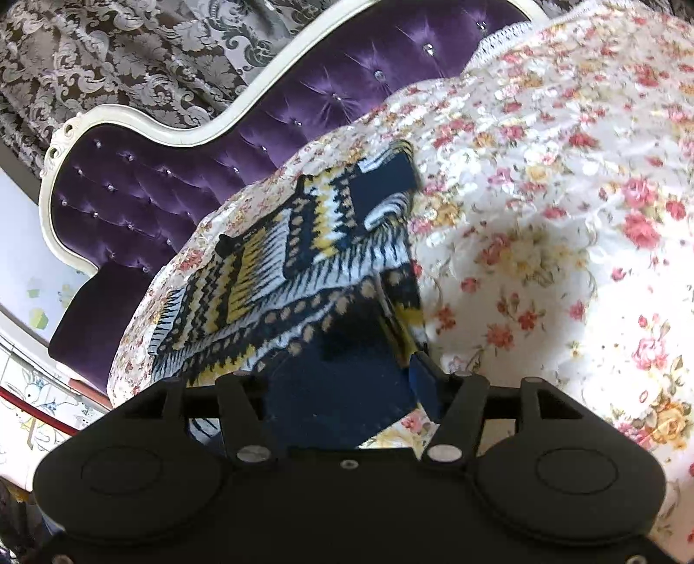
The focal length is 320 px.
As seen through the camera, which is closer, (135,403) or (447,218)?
(135,403)

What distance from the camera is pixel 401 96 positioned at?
42.8cm

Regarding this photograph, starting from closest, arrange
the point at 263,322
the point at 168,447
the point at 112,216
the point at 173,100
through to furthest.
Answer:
the point at 168,447
the point at 263,322
the point at 173,100
the point at 112,216

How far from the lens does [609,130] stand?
170 millimetres

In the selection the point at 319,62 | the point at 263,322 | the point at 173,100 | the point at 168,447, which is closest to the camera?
the point at 168,447

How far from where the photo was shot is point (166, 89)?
0.52 m

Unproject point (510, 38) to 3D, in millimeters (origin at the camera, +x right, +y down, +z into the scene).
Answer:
(241, -373, 340)

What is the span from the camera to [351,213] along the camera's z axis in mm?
289

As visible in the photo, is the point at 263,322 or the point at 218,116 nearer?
the point at 263,322

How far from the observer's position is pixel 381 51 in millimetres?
416

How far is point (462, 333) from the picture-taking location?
179mm

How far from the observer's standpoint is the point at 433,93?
385 mm

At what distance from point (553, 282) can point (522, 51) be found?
38.5cm

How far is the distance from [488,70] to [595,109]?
8.08 inches

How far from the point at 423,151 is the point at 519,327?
218 millimetres

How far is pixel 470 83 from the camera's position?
0.35m

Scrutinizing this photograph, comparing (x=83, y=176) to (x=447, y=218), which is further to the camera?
(x=83, y=176)

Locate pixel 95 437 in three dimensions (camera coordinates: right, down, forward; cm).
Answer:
(-5.6, 3.3, 4.8)

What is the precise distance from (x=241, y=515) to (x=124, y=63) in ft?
2.65

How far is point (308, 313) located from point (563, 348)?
0.17 meters

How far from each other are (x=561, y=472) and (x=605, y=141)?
243 mm

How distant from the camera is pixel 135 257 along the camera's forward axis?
730 millimetres

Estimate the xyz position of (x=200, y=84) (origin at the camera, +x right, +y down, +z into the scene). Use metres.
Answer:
(-0.351, -0.465, 0.587)
